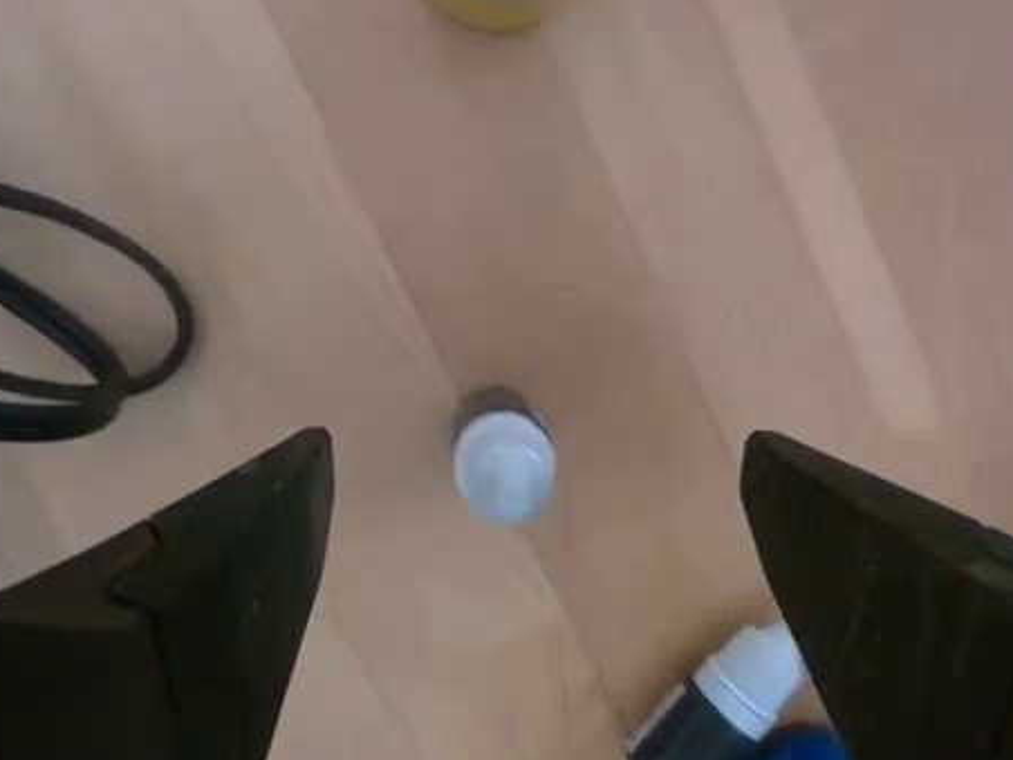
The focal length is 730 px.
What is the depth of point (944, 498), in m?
0.155
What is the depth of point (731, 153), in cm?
14.8
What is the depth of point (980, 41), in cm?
14.6
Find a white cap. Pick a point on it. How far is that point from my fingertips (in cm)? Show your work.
Where the fingertips would meet: at (536, 487), depth ~ 10.9 cm
White cap: at (503, 458), depth ~ 12.4 cm
Ahead = object depth - fingertip depth = 12.4 - 10.9 = 1.5 cm
Right of the fingertips ~ -0.4 cm
Down from the fingertips ~ -0.2 cm
Straight-line distance = sqrt(ahead**2 + right**2 + down**2) = sqrt(1.5**2 + (-0.4)**2 + (-0.2)**2) = 1.6 cm
